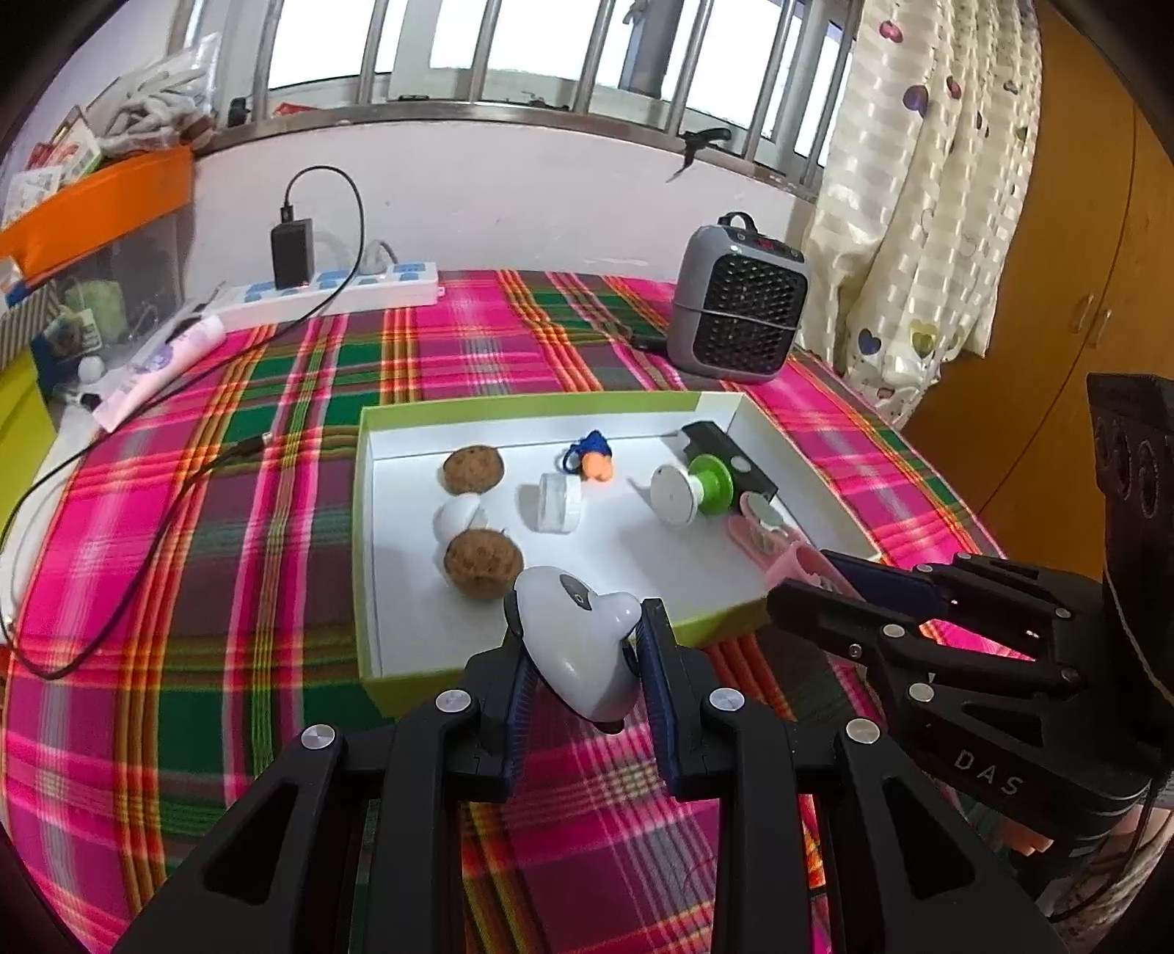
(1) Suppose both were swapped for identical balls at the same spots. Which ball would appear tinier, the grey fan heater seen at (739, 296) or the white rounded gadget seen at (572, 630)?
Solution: the grey fan heater
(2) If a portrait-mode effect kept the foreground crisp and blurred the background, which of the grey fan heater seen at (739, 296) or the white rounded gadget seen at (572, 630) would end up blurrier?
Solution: the grey fan heater
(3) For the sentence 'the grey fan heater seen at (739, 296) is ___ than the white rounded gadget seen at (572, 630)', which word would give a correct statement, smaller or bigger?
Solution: bigger
